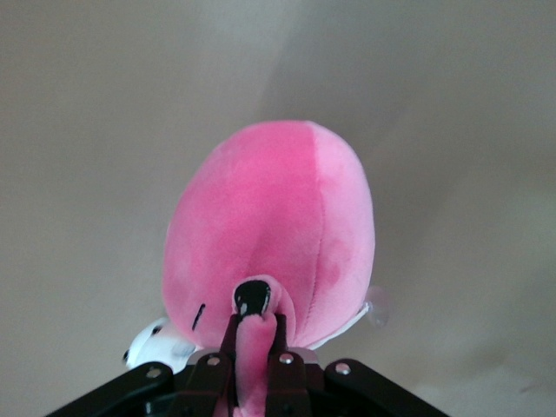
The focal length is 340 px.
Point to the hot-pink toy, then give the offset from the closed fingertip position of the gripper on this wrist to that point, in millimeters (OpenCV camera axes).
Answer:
(269, 217), offset (5, -56, 15)

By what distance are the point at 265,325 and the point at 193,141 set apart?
327 mm

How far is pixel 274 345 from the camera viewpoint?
130 mm

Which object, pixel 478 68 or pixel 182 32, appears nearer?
pixel 182 32

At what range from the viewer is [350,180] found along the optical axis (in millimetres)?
197

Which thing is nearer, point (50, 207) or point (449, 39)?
point (449, 39)

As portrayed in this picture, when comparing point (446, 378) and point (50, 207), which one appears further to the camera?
point (446, 378)

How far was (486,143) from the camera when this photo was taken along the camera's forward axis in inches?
17.02

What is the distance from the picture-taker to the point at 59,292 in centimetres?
48.8

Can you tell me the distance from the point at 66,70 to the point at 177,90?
12.7 centimetres

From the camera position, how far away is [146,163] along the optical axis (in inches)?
16.75

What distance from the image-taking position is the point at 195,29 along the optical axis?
0.372m

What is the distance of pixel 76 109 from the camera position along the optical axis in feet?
1.306

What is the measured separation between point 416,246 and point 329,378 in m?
0.417

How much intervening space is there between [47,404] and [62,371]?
81mm

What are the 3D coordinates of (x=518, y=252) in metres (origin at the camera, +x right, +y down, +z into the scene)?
(0.353, 0.063, 0.494)

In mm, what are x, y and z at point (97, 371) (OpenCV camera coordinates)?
(-297, 264, 543)

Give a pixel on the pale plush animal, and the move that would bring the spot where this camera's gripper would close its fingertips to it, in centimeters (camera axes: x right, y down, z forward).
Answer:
(152, 341), offset (-13.0, 8.5, 20.3)

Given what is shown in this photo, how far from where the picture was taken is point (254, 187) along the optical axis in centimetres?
18.4
